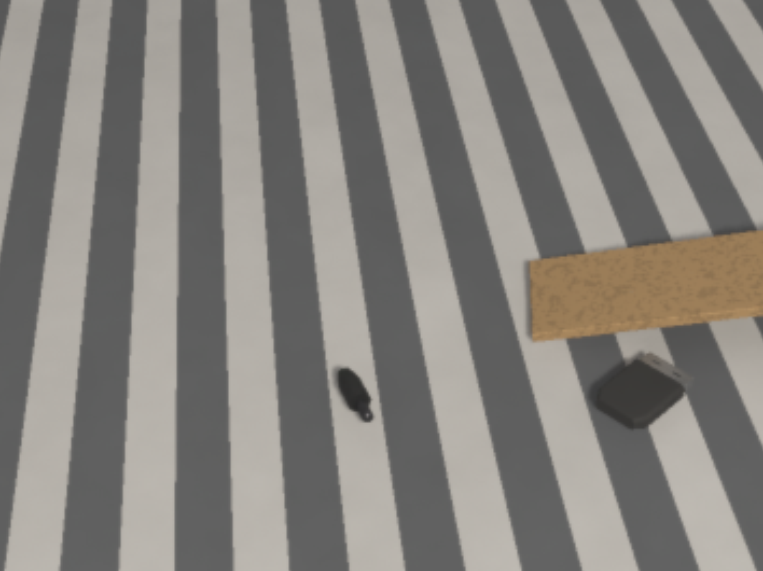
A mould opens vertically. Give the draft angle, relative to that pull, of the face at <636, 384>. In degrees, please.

90

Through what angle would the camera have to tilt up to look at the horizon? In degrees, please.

39

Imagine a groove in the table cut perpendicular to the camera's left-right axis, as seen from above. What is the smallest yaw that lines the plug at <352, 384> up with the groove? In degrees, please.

23

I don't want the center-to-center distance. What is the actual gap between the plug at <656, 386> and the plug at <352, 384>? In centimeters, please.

10.0

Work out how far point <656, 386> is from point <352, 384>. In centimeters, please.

13.6

